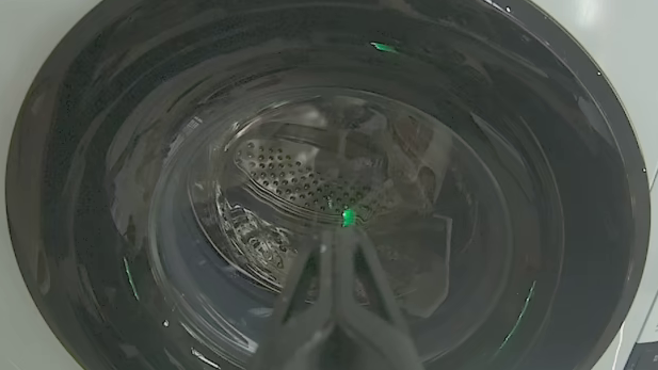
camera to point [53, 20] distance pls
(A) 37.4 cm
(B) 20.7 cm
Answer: (A)
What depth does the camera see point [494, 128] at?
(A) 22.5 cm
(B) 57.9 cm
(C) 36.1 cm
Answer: (C)
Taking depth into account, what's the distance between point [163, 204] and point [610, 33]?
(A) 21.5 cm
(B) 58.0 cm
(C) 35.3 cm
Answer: (C)
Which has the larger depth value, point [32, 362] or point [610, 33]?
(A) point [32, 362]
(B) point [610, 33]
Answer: (A)
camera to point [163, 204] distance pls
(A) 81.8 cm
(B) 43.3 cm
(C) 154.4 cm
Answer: (B)
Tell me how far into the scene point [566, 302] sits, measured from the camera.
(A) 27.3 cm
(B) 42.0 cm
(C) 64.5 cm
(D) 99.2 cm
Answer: (B)
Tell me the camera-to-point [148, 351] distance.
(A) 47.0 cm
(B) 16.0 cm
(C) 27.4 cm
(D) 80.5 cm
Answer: (A)
